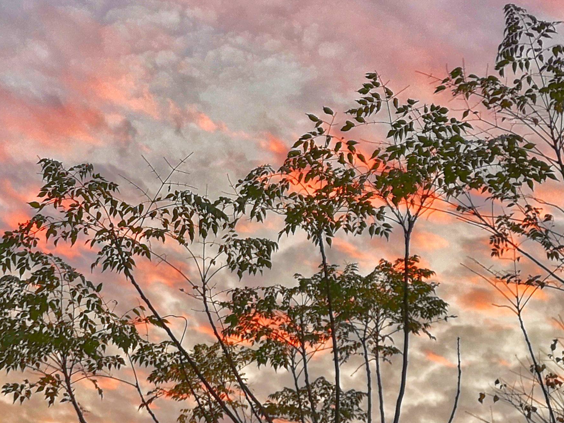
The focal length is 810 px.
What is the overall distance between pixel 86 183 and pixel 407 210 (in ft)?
16.7

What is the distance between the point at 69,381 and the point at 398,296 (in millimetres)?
5493

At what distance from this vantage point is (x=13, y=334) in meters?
12.3

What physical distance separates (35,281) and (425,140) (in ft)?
21.4

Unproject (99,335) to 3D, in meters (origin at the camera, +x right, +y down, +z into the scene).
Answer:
(-3.00, 2.04, 13.19)

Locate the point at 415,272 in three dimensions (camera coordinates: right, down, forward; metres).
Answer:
(2.02, 0.92, 12.83)

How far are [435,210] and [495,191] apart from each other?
0.90 metres

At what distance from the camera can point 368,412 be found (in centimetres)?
1274

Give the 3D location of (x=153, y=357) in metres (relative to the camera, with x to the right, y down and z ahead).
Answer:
(-2.15, 2.42, 13.51)

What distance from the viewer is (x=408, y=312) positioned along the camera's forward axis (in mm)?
13058

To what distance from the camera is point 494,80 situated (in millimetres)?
12378

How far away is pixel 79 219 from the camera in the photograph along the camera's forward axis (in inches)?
504

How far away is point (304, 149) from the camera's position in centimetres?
1227

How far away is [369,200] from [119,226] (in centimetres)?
400

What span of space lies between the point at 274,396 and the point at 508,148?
19.3 feet

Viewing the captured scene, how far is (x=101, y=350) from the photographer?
13286mm

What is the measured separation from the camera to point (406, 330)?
1237cm

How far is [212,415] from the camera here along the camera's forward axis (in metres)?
13.9
